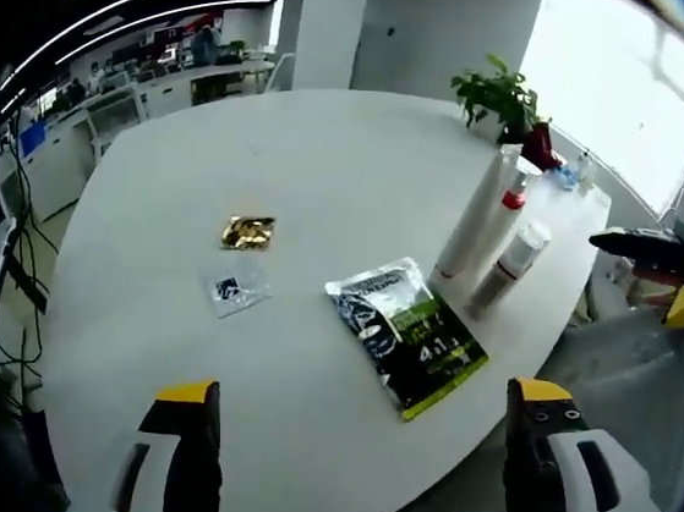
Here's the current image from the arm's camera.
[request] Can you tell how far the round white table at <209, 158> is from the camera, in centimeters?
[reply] About 45.8 cm.
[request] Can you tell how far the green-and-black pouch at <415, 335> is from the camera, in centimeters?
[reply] About 24.3 cm.
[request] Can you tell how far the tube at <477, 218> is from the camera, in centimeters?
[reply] About 20.5 cm.
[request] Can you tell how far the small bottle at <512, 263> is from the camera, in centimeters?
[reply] About 20.3 cm.
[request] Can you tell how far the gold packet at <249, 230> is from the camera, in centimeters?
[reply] About 32.5 cm.
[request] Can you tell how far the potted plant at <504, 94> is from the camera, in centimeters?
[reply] About 65.4 cm.
